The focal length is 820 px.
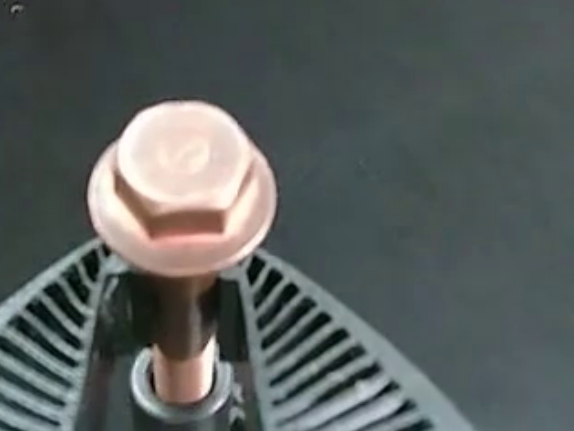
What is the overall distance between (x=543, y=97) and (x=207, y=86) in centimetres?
20.2

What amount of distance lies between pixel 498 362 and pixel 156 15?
233mm

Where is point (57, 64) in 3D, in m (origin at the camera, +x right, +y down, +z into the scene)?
(-0.106, -0.070, 0.376)

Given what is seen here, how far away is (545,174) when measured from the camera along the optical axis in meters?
0.440

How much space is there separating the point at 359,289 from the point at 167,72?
13.9 cm

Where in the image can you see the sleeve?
[181,415]

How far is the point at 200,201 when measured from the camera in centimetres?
9.7

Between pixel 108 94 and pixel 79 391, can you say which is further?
pixel 108 94

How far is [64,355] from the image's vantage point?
0.327 ft

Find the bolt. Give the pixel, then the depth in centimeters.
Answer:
[181, 192], 9.7 centimeters

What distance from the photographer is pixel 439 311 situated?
371 mm

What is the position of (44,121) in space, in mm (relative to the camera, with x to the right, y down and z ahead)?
(-106, -41, 358)

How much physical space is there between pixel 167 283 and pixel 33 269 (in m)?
0.227

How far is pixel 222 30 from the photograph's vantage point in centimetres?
42.4

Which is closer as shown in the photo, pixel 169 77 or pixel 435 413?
pixel 435 413

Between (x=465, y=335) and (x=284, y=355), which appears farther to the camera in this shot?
(x=465, y=335)

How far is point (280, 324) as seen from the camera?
0.341ft

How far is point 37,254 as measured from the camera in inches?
12.77

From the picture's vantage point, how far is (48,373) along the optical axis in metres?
0.097
